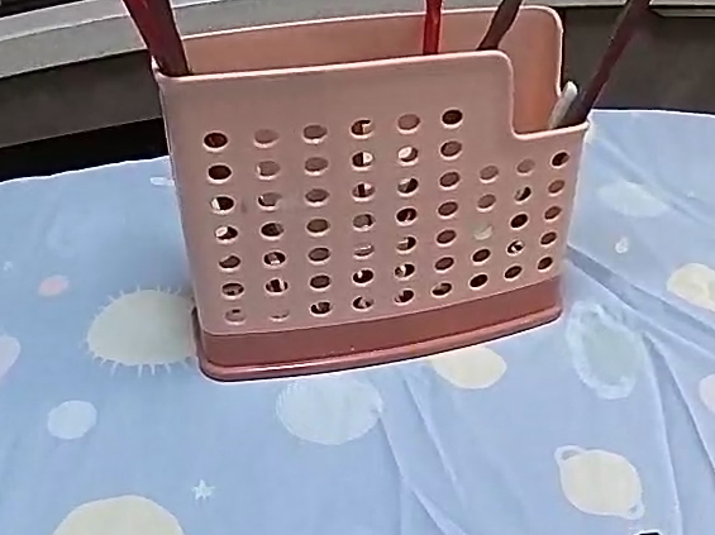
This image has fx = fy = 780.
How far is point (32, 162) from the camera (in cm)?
79.8
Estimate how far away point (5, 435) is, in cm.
33.9
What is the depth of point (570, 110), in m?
0.33
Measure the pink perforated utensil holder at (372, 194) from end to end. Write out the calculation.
Physical size ≈ 15.9 cm
Edge pixels: (359, 18), (409, 357)
Size in the image = √((409 − 359)² + (357 − 18)²) = 343 px
